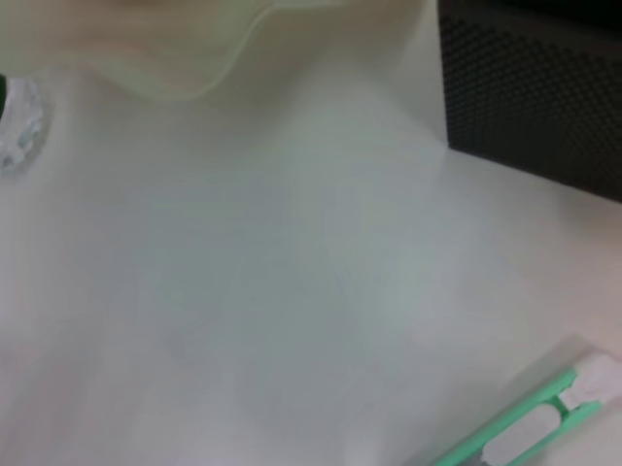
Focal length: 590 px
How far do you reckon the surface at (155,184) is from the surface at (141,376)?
8.0 centimeters
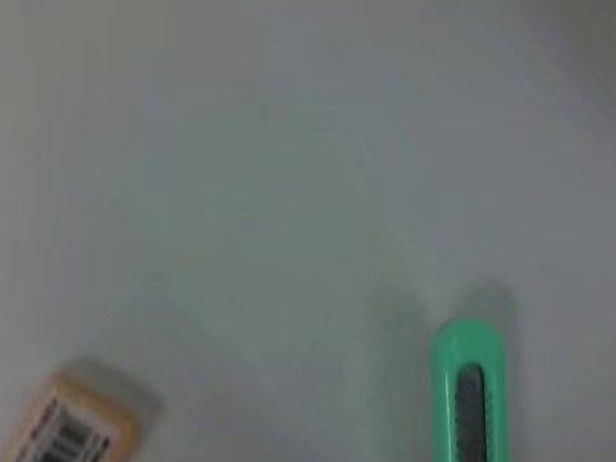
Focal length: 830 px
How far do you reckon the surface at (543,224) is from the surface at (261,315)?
7.8 centimeters
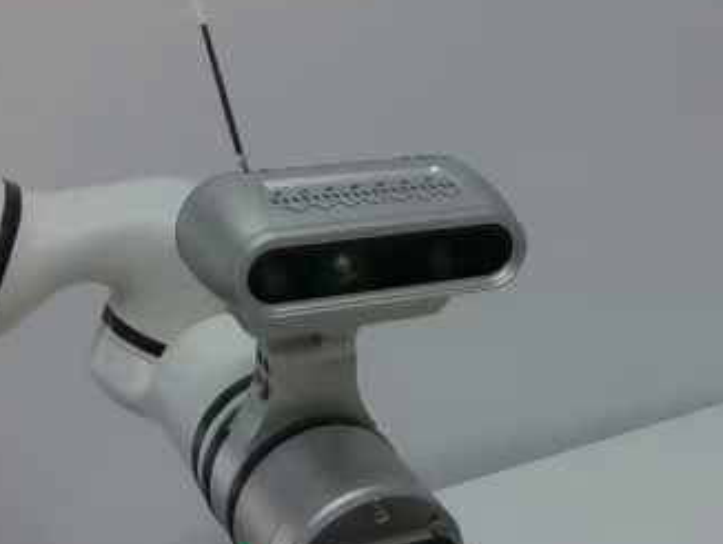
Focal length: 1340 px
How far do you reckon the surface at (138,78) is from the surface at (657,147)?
33.5 centimeters
